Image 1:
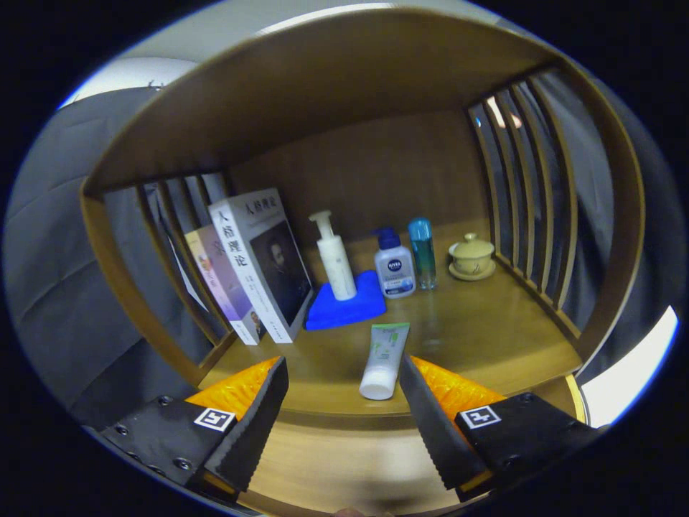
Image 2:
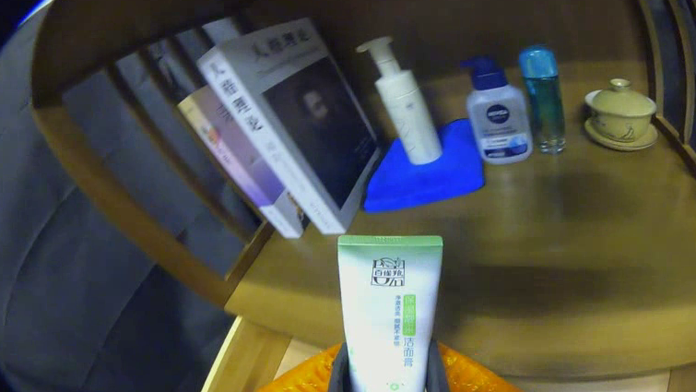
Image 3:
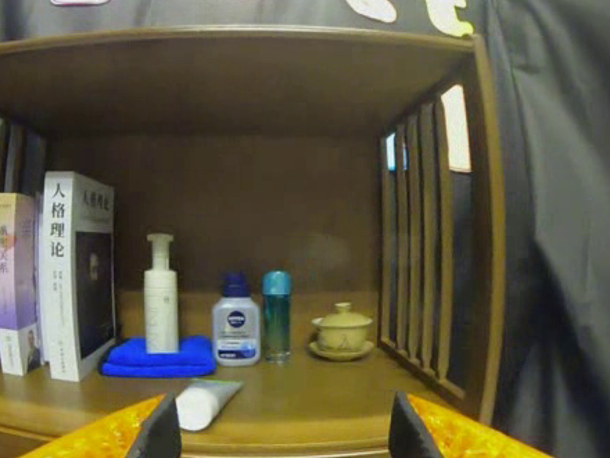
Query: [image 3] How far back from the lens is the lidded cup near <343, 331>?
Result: 0.582 m.
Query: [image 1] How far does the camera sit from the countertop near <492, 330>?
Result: 0.257 m.
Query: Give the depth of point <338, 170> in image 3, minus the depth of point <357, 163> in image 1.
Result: 0.280 m.
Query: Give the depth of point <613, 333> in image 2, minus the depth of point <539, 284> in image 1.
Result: -0.140 m.
